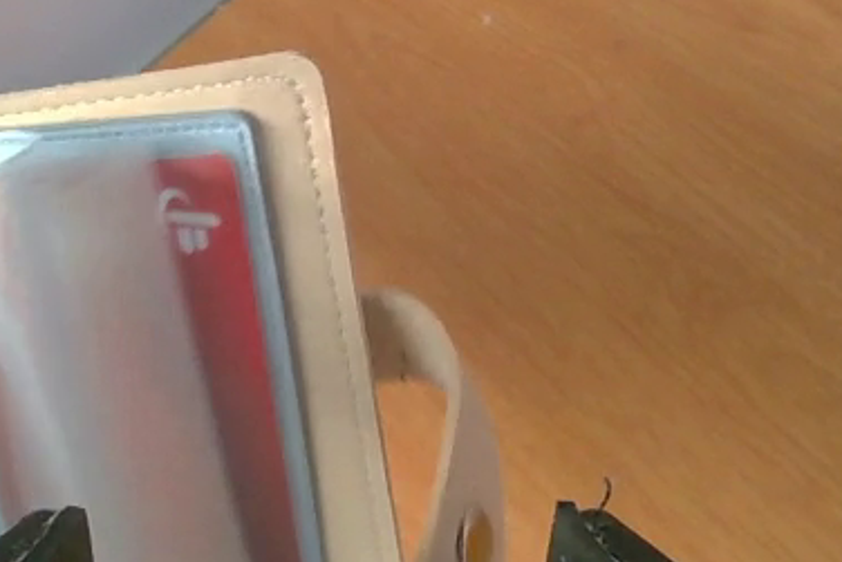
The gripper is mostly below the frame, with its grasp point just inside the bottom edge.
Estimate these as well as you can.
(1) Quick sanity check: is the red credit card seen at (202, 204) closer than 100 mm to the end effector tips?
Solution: Yes.
